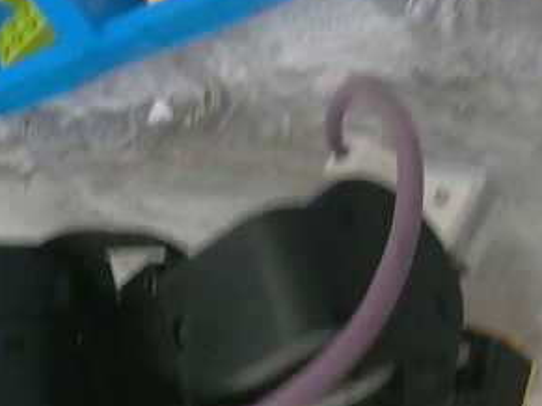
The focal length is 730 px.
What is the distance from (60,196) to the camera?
55.9 cm

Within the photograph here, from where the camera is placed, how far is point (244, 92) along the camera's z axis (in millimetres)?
497

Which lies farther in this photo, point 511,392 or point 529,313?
point 529,313

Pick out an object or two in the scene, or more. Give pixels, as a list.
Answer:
- purple cable (406, 224)

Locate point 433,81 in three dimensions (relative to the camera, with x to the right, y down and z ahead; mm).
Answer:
(95, -71, 432)

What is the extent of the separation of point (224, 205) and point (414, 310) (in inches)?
11.87

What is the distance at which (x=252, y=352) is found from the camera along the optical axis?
0.177 m

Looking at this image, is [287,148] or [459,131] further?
[287,148]

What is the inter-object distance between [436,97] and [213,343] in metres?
0.283

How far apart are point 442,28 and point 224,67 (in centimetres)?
15.2

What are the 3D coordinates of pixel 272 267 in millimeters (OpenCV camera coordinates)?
(1, 16, 175)

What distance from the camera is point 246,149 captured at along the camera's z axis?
486mm

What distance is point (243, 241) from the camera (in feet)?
0.600

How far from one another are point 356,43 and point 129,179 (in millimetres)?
188

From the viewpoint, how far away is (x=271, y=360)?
6.83 inches

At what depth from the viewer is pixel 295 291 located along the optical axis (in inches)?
6.76

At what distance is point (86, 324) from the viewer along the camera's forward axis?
216 mm
